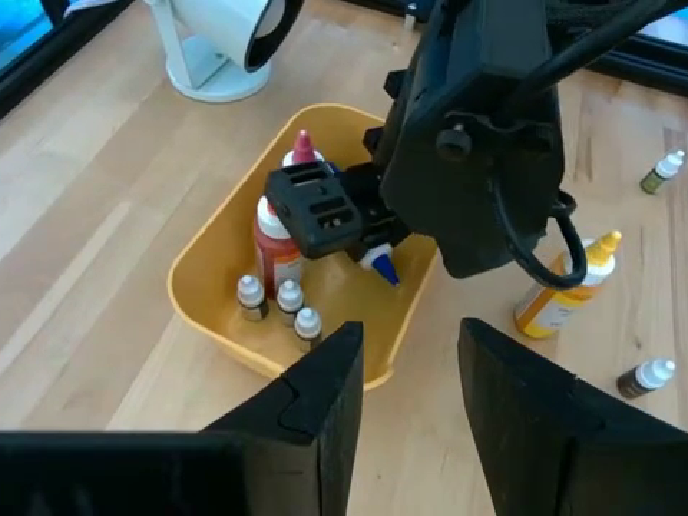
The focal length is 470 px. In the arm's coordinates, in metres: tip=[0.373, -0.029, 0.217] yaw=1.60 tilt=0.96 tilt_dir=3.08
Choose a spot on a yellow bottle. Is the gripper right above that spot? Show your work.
Yellow bottle: pixel (548, 306)
Going straight down, the gripper lands at: (346, 493)
Gap right in the picture ≈ 0.133 m
Gap up in the picture ≈ 0.113 m
Picture right, in the arm's axes = (cos(yaw), sin(yaw)) = (cos(1.60), sin(1.60)) = (-0.029, 1.000)
Picture up, in the arm's axes = (-sin(yaw), cos(yaw)) = (-1.000, -0.029)
Move = gap right * picture right + gap up * picture up = 0.133 * (-0.029, 1.000) + 0.113 * (-1.000, -0.029) = (-0.117, 0.130) m
New position = tip + move = (0.373, -0.029) + (-0.117, 0.130) = (0.256, 0.101) m
Length of the move = sqrt((-0.117)^2 + 0.130^2) = 0.175 m
Lined up (within 0.02 m)? 0.175 >= 0.02, so no
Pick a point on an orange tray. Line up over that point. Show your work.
Orange tray: pixel (350, 295)
Going straight down, the gripper lands at: (346, 493)
Gap right in the picture ≈ -0.002 m
Gap up in the picture ≈ 0.138 m
Picture right, in the arm's axes = (cos(yaw), sin(yaw)) = (cos(1.60), sin(1.60)) = (-0.029, 1.000)
Picture up, in the arm's axes = (-sin(yaw), cos(yaw)) = (-1.000, -0.029)
Move = gap right * picture right + gap up * picture up = -0.002 * (-0.029, 1.000) + 0.138 * (-1.000, -0.029) = (-0.138, -0.006) m
New position = tip + move = (0.373, -0.029) + (-0.138, -0.006) = (0.235, -0.035) m
Length of the move = sqrt((-0.138)^2 + (-0.006)^2) = 0.138 m
Lined up before the move (within 0.02 m)? 0.138 >= 0.02, so no
